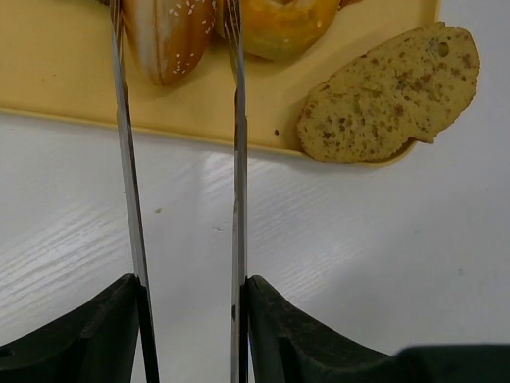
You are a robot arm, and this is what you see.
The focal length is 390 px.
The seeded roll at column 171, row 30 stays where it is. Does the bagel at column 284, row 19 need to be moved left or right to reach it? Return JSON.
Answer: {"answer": "left"}
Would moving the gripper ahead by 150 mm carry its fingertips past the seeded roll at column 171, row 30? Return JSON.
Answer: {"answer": true}
